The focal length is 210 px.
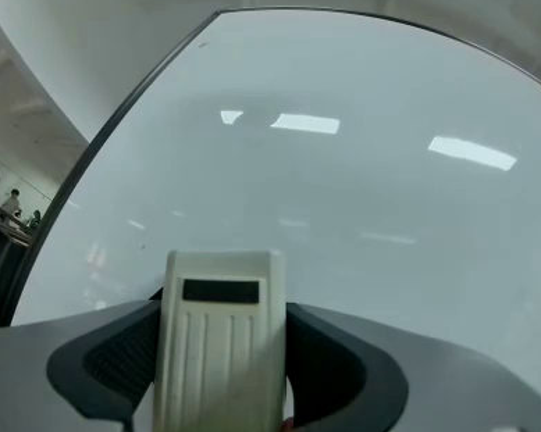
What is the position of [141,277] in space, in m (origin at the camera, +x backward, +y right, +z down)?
(-0.122, -0.085, 0.043)

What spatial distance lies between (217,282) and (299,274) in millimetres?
55

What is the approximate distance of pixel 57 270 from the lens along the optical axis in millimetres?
115

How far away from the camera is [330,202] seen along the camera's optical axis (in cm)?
15.0

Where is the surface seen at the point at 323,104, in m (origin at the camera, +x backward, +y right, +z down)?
(-0.195, 0.056, -0.108)

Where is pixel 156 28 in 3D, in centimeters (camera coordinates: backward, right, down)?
(-166.3, -121.6, -221.9)

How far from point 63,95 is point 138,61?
1006 millimetres

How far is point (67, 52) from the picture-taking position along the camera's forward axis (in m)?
1.151

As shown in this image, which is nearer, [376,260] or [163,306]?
[163,306]

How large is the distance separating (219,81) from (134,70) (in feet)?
9.210

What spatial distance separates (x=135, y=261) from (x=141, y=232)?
23 mm

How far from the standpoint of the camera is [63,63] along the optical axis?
3.874ft

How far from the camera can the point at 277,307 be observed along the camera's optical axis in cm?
9.2

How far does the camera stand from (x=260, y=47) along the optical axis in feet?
0.843

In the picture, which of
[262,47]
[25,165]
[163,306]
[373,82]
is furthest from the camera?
[25,165]

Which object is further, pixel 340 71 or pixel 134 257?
pixel 340 71

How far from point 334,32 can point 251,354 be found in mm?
429

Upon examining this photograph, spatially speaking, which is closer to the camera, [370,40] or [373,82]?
[373,82]

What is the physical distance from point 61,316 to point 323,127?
0.267 meters

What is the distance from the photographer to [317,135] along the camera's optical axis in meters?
0.177

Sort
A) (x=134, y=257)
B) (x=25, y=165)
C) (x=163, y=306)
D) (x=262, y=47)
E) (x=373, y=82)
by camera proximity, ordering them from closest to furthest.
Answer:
(x=163, y=306), (x=134, y=257), (x=373, y=82), (x=262, y=47), (x=25, y=165)

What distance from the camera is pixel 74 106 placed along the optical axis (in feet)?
5.190

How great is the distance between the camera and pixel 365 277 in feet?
0.423
